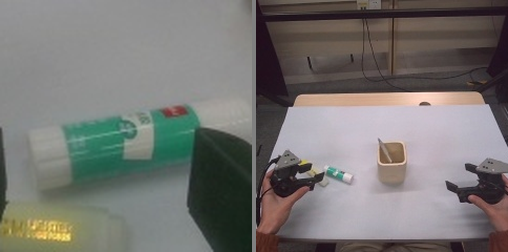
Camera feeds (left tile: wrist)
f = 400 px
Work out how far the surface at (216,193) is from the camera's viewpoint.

~9.2 centimetres

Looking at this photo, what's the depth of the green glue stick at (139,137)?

~16.7 centimetres

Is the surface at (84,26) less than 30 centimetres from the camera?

yes

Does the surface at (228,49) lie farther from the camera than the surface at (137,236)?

yes

